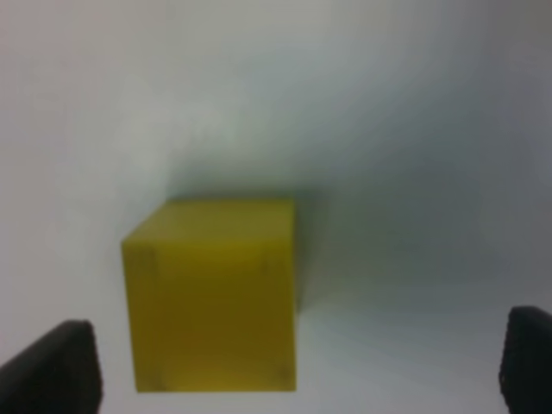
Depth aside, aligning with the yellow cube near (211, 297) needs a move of 1.9 centimeters left and 0.9 centimeters up.
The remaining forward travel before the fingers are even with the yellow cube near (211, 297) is 0.6 centimeters.
